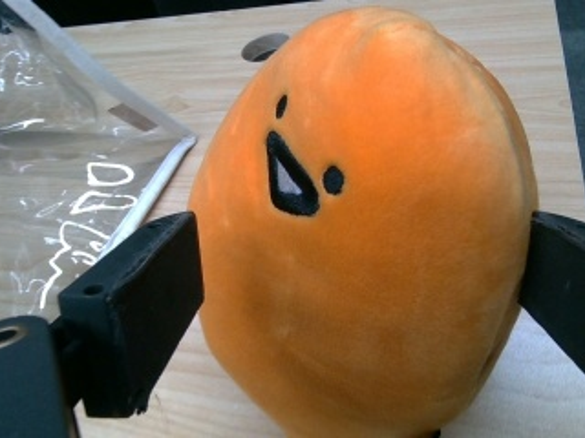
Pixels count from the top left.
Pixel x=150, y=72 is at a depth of 412 mm.
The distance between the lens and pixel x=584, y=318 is 72 mm.
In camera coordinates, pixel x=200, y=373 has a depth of 200 mm.
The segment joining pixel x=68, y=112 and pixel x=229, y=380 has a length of 268 mm.
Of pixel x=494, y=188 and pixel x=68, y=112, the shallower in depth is pixel x=494, y=188.
